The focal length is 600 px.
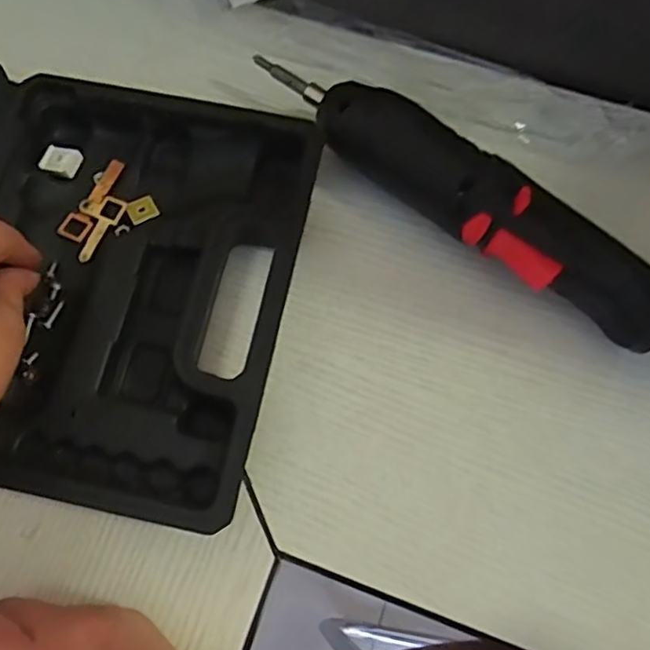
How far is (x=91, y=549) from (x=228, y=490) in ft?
0.246

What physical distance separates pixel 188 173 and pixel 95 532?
193mm

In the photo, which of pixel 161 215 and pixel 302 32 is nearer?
pixel 161 215

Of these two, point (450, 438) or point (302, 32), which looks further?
point (302, 32)

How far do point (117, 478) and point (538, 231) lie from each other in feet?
0.745

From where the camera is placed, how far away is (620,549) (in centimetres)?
27.3

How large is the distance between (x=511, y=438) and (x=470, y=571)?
6.5cm

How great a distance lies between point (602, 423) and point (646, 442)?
21 millimetres

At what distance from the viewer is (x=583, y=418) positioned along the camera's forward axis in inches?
11.59

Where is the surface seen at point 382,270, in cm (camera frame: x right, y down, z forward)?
(2.9, -2.8, 31.8)

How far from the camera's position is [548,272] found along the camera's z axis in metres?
0.287

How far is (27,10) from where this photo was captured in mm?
381

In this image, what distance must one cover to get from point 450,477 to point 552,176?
0.596 ft

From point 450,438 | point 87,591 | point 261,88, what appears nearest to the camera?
point 87,591

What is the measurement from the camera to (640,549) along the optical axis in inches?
10.77

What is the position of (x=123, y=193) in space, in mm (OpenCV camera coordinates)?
(-109, -70, 317)

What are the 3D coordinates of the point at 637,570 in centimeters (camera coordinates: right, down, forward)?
(13.8, 11.0, 27.2)

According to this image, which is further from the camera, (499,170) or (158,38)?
(158,38)

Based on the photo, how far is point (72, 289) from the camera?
298mm

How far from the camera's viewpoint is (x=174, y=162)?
0.325m

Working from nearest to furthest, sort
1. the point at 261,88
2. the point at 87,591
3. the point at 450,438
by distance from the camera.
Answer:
the point at 87,591
the point at 450,438
the point at 261,88

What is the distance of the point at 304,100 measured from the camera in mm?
326

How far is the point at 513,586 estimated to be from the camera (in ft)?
0.868
